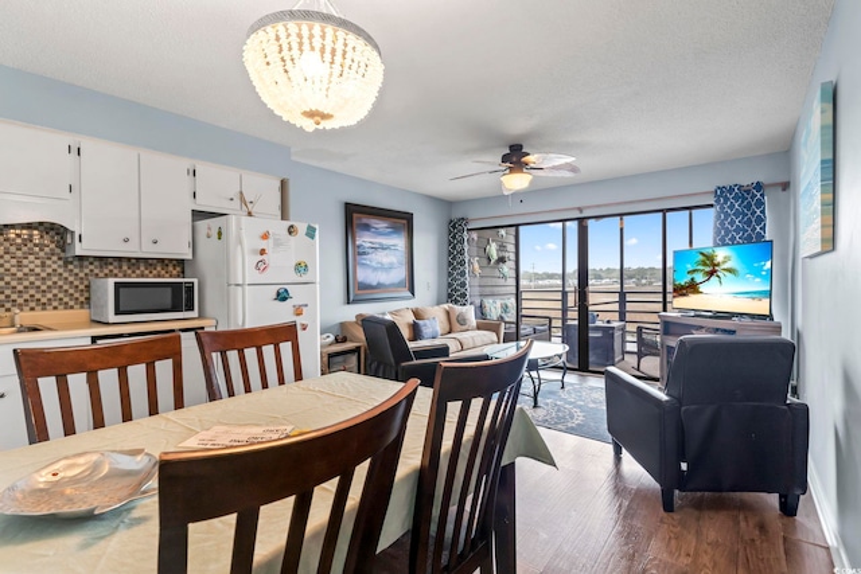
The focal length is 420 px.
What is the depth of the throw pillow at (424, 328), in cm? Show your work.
Edges: (412, 329), (440, 329)
True span ≈ 33.1 cm
Span in pixels = 440 - 412 = 28 px
Distance = focal length * true span / span in pixels = 420 * 33.1 / 28 = 496.5 cm
